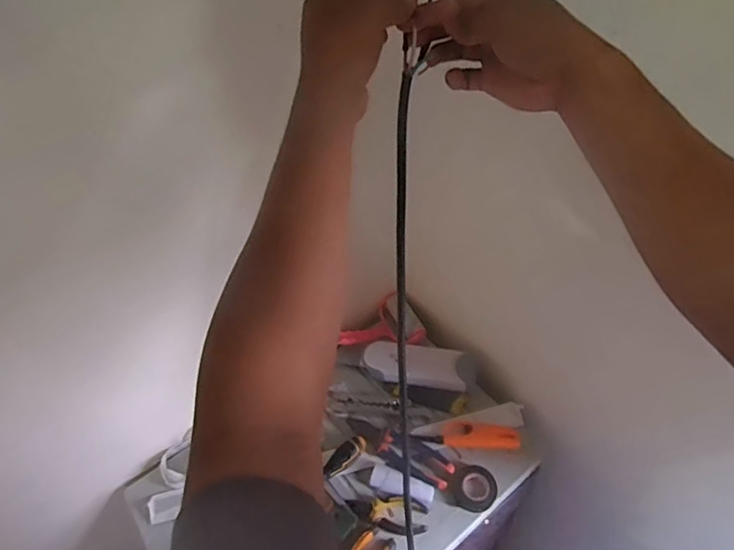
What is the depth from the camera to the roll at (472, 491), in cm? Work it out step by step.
Edge pixels: (474, 464), (474, 513)
Physical size across the line of sight ~ 7.8 cm
Apparent size = 513 - 464 = 49 px
Focal length ~ 510 px
Distance from the camera = focal length * physical size / apparent size = 510 * 7.8 / 49 = 81.2 cm
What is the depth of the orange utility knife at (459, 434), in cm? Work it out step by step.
Edge pixels: (411, 434), (520, 438)
Physical size across the line of sight ~ 18.9 cm
Apparent size = sqrt((520 - 411)**2 + (438 - 434)**2) = 109 px
Distance from the camera = focal length * physical size / apparent size = 510 * 18.9 / 109 = 88.4 cm
